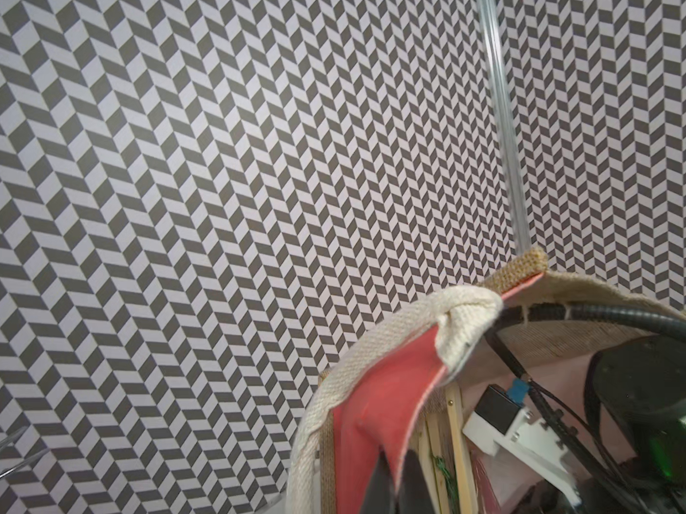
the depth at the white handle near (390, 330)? Around 10.1 cm.
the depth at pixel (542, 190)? Around 80.6 cm.
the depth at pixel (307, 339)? Around 63.0 cm.
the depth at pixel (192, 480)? Around 55.6 cm.
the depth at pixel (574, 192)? Around 73.4 cm.
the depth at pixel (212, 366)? Around 56.2 cm.
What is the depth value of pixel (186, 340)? Around 54.4 cm.
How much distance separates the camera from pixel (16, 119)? Around 44.7 cm.
